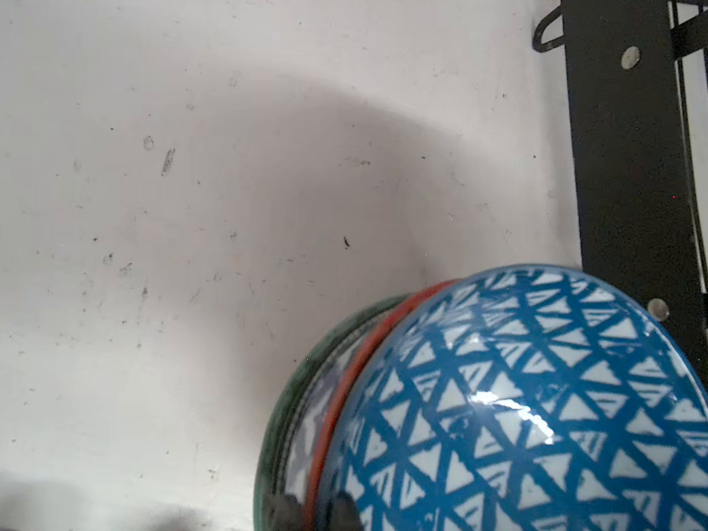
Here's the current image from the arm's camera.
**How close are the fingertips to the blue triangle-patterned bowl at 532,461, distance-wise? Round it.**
3 inches.

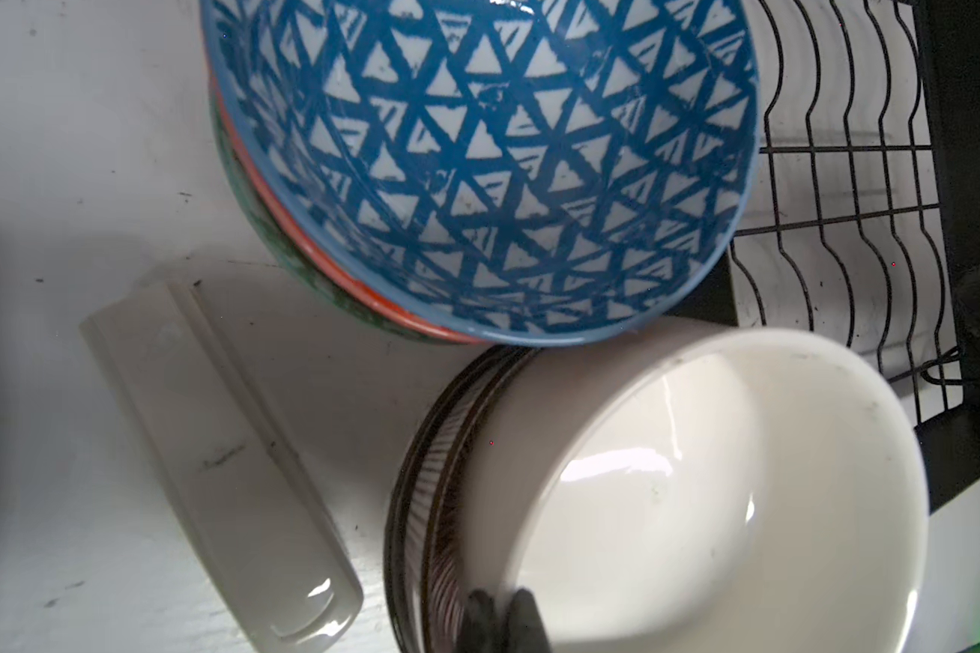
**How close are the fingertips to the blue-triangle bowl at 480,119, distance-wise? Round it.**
5 inches.

